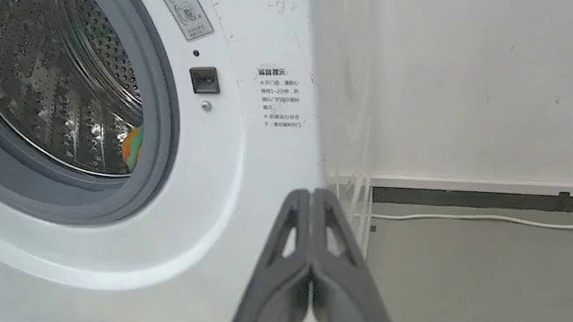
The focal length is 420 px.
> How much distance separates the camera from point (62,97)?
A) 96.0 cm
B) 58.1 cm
B
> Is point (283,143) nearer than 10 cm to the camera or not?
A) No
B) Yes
A
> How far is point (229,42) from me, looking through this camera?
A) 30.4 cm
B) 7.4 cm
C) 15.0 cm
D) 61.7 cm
A
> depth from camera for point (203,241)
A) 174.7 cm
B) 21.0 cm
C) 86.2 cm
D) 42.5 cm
D
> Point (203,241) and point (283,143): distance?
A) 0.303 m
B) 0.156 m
B
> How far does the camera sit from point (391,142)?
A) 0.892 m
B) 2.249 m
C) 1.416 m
A
